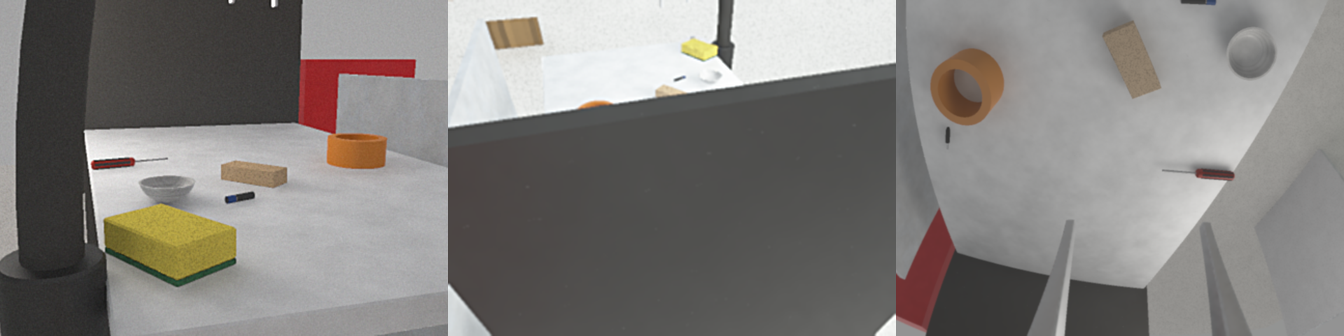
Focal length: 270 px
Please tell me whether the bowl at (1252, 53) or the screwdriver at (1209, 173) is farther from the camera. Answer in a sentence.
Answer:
Of the bowl at (1252, 53) and the screwdriver at (1209, 173), the one sitting further away is the screwdriver.
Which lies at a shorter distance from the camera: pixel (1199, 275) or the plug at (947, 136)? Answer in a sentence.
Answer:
From the camera's viewpoint, the closer of pixel (1199, 275) and the plug at (947, 136) is the plug at (947, 136).
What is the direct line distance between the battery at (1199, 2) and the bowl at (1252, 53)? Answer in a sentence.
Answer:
The direct distance between the battery at (1199, 2) and the bowl at (1252, 53) works out to 10.6 cm.
